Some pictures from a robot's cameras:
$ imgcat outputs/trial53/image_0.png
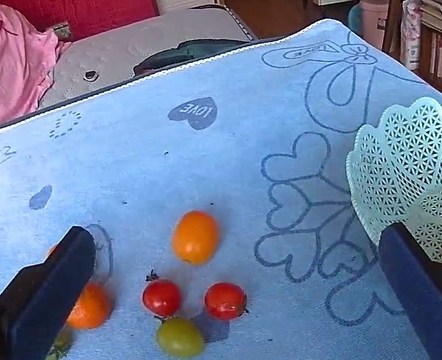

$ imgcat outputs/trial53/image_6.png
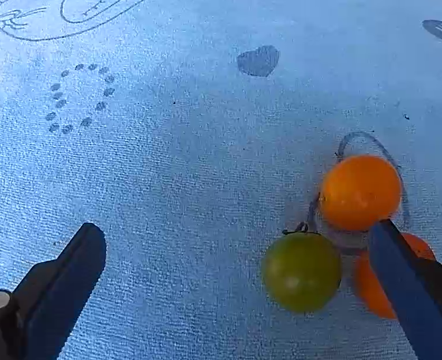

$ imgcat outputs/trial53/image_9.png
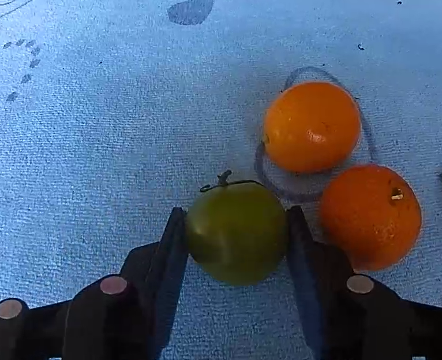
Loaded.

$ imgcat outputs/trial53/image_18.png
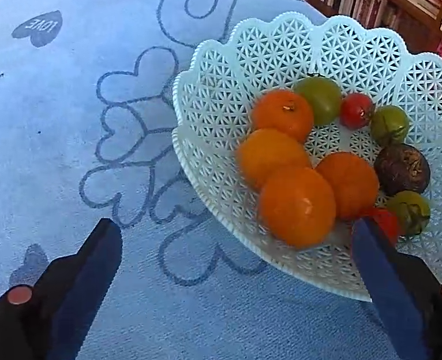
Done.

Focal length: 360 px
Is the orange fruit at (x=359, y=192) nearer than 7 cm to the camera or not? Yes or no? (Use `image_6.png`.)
No.
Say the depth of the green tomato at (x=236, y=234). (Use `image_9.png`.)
10.5 cm.
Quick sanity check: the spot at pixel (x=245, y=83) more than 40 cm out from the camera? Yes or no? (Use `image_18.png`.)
No.
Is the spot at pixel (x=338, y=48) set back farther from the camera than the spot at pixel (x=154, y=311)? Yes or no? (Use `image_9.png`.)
Yes.
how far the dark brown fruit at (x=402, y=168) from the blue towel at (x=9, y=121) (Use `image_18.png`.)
29.3 cm.
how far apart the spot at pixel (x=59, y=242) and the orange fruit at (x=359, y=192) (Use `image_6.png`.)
14.5 cm.
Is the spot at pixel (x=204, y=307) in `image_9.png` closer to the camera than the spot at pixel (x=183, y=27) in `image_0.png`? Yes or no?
Yes.
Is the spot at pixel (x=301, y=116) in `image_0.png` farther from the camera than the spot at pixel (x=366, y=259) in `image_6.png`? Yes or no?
Yes.
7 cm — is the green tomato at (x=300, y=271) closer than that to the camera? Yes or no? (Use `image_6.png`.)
No.
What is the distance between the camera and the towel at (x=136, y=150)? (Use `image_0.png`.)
40.3 cm.
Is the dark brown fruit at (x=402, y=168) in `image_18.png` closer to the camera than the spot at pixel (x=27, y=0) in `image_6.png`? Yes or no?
Yes.
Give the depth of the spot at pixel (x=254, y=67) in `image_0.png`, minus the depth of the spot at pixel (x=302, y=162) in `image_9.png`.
36.0 cm.
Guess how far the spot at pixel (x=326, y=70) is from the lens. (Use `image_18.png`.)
25.6 cm.
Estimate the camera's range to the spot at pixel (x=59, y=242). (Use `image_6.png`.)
16.4 cm.
